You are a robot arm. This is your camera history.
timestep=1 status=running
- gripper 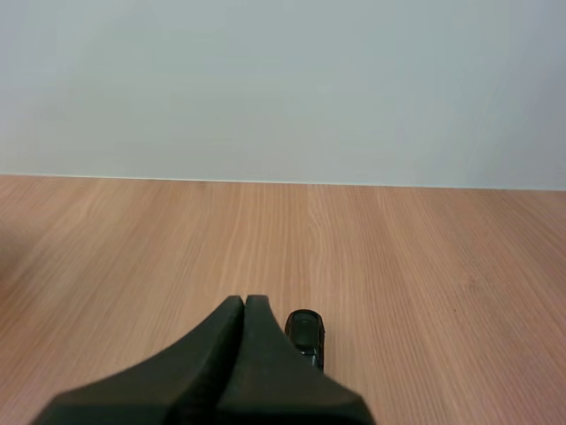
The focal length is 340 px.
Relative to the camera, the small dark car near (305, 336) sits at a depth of 23 cm.
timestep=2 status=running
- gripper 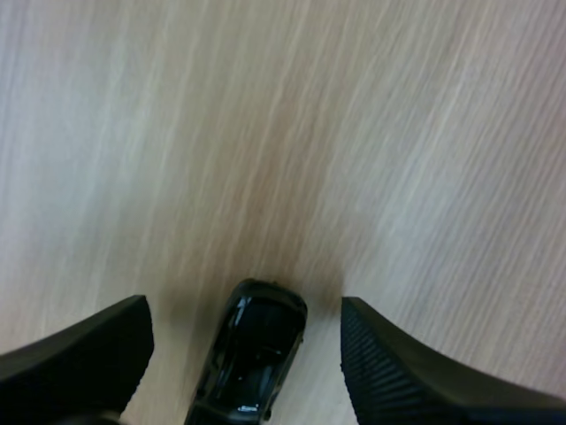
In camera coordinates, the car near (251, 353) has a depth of 11 cm.
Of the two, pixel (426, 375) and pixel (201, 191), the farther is pixel (201, 191).
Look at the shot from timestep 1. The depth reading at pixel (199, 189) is 42 cm.
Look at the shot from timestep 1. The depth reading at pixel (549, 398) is 22 cm.
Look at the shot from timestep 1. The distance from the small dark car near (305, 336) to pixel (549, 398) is 16 cm.
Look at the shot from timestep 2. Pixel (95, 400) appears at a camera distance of 8 cm.
